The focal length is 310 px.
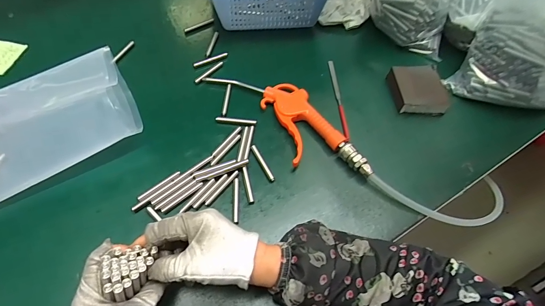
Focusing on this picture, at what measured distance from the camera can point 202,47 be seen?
20.80 inches

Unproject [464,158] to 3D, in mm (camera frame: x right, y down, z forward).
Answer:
(270, 8, 436)

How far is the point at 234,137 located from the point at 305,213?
5.63 inches

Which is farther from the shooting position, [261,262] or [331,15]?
[331,15]

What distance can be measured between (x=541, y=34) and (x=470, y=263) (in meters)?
2.078

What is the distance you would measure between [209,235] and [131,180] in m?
0.178

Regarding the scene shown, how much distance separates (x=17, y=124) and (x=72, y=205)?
145 mm

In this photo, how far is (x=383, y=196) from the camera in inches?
15.70

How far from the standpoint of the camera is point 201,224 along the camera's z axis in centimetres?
28.7

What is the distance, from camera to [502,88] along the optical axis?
1.480 feet

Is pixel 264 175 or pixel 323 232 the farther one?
pixel 264 175

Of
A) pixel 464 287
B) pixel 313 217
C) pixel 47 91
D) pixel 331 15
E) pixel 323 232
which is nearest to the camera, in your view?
pixel 464 287

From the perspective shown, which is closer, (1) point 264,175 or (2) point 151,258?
(2) point 151,258

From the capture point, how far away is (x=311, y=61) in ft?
1.970

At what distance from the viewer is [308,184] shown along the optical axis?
40.7cm

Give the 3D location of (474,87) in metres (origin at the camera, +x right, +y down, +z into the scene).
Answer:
(0.305, -0.099, 0.468)

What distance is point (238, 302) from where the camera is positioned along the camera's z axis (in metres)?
0.332

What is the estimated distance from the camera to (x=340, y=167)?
42.3cm

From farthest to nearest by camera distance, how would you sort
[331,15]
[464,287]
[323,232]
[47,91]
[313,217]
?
[331,15], [47,91], [313,217], [323,232], [464,287]

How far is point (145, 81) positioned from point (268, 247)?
0.343 m

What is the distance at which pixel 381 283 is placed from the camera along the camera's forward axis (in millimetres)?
287

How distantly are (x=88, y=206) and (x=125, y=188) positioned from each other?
1.77 inches

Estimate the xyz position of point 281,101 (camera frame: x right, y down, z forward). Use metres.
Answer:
(0.013, -0.075, 0.452)
